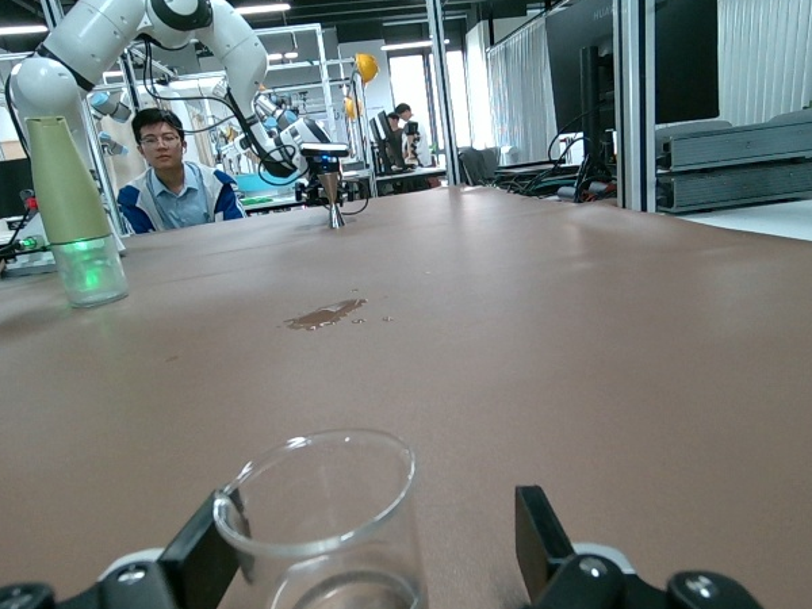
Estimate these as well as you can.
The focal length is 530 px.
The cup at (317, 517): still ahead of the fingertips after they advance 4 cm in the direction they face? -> no
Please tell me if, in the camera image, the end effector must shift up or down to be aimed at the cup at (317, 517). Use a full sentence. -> To be aimed dead at the cup at (317, 517), I should move in my camera view down.
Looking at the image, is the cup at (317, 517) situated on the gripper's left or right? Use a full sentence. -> To grasp the cup at (317, 517), the jaws have to slide left.
